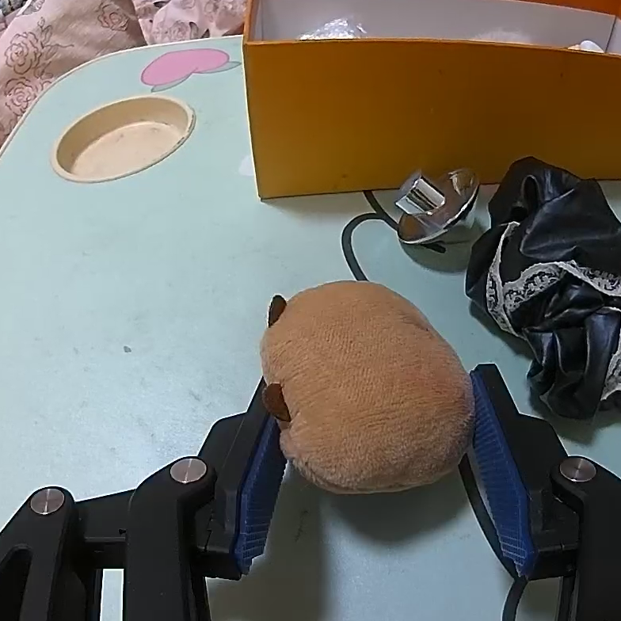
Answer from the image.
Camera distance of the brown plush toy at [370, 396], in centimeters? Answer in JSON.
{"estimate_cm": 9.2}
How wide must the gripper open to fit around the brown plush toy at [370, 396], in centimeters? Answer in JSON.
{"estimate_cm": 4.4}
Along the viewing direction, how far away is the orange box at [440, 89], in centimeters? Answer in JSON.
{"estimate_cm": 17.0}
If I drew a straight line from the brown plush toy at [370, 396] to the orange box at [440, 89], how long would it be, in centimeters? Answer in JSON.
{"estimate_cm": 11.9}
